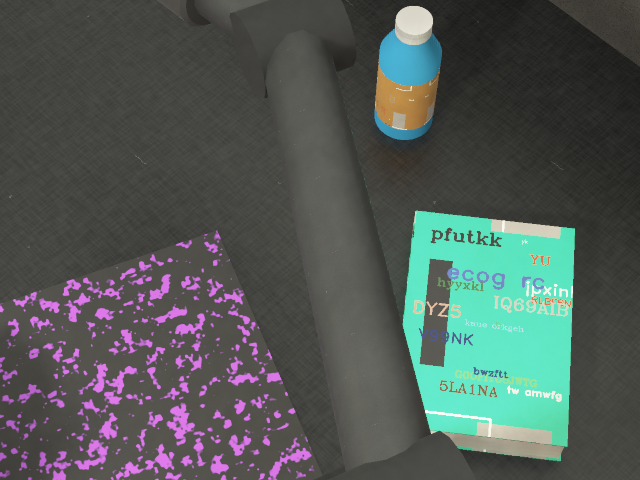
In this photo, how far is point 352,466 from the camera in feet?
2.151

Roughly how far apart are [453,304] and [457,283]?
0.063 feet

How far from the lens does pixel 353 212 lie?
0.752 m

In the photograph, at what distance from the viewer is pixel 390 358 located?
0.685 m

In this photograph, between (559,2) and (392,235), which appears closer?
(392,235)

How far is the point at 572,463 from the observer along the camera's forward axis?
1.030 m

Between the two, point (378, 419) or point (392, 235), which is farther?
point (392, 235)

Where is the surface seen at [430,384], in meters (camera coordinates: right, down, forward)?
(0.084, 0.110, 1.028)

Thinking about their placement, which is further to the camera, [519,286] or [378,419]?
[519,286]

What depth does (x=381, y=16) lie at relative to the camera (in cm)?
125.0

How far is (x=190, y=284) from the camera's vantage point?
43.39 inches

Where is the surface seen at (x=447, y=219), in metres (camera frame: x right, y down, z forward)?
(0.104, -0.017, 1.102)

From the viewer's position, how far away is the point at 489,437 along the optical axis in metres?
1.007

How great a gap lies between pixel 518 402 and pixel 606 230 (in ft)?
0.644

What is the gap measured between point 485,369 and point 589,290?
0.132 m

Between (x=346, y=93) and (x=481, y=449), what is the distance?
353mm

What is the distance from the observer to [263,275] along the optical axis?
1.109 meters

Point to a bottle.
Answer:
(408, 76)
